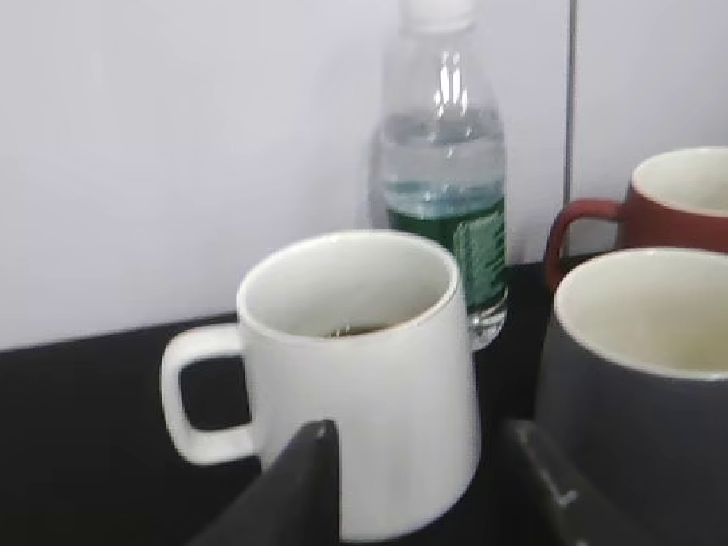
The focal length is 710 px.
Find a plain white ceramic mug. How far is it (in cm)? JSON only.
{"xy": [395, 385], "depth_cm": 22.6}
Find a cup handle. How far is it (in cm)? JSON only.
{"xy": [200, 446], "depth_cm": 26.8}
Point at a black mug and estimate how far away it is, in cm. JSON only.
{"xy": [660, 396], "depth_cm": 20.1}
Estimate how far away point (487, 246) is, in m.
0.325
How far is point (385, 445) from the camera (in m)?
0.236
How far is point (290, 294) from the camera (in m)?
0.262
